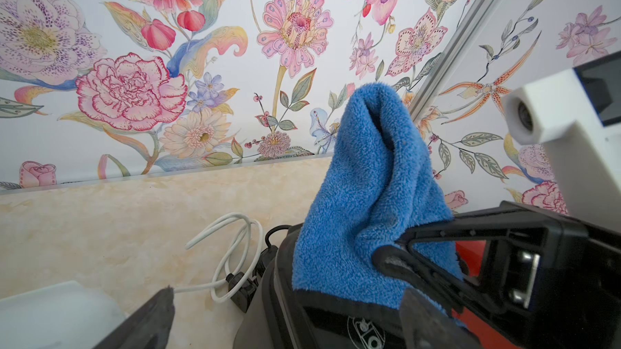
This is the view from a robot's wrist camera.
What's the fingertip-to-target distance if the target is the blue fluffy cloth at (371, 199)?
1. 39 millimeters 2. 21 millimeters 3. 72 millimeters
3. 72 millimeters
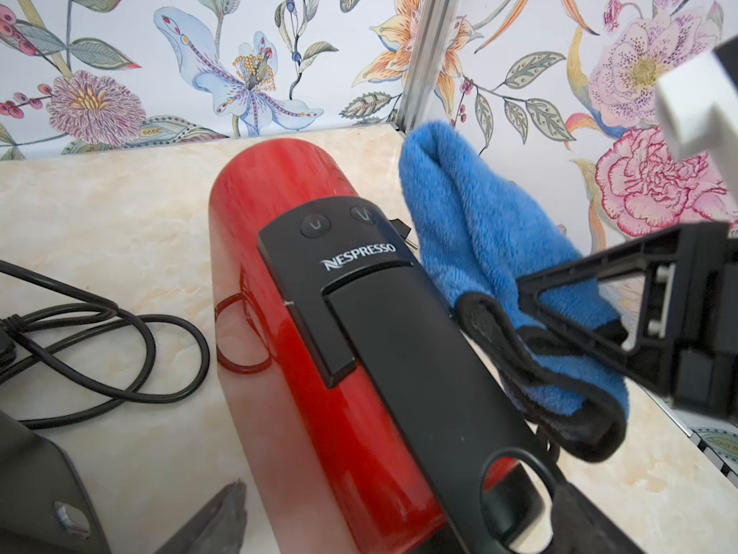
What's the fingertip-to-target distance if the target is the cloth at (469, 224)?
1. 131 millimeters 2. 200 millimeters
1. 131 millimeters
